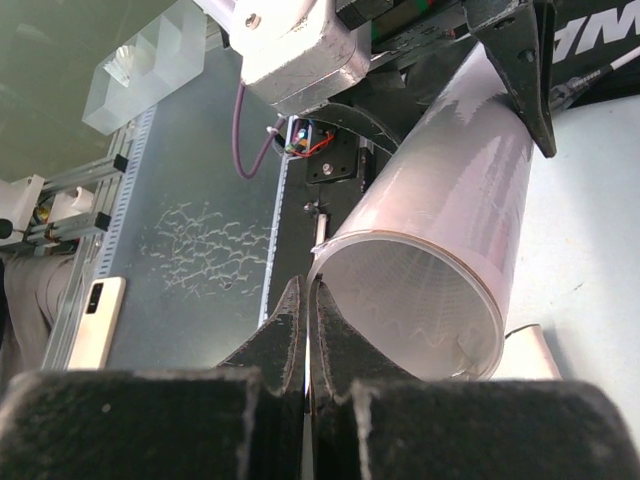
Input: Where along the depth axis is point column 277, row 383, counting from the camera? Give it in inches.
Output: About 2.7 in from the camera.
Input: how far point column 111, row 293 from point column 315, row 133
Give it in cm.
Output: Just about 40.9 cm.
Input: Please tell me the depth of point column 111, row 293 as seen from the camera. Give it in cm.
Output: Around 67.7 cm.
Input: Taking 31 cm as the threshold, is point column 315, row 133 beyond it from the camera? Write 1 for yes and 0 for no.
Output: 1
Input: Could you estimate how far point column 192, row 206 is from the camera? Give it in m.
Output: Depth: 0.671 m.
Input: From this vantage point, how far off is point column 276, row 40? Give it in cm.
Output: Around 14.1 cm.
